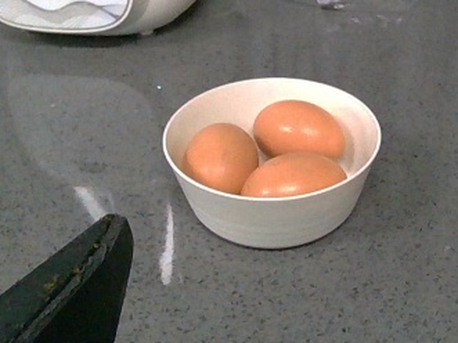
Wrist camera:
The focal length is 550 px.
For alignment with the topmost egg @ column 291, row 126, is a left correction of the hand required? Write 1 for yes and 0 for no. 1
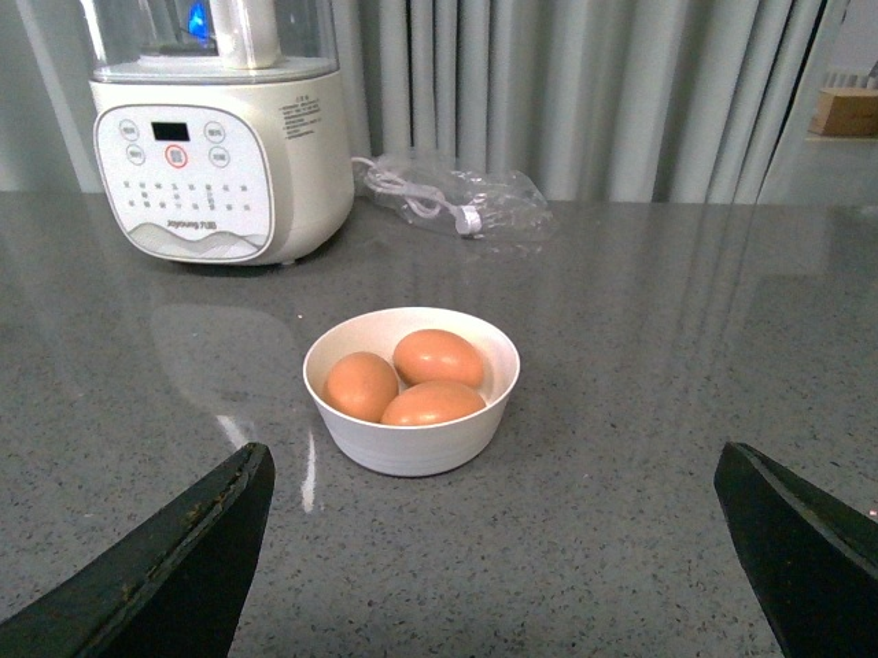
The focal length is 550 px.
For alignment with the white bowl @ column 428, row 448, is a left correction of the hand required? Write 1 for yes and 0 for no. 1
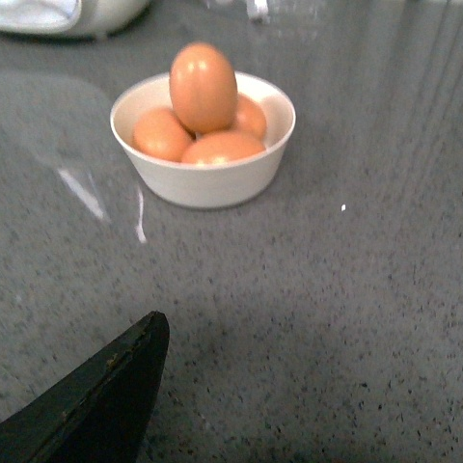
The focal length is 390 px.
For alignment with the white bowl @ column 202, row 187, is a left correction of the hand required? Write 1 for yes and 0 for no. 1
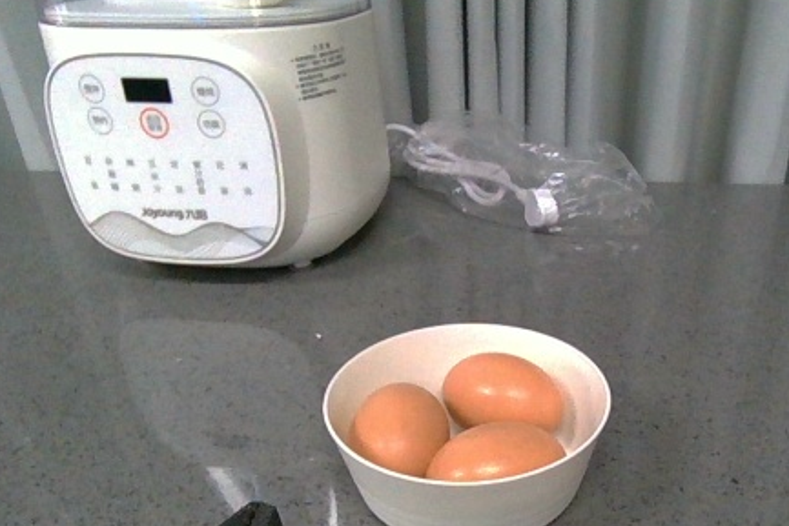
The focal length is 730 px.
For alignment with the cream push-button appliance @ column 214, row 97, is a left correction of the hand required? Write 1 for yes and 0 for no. 1
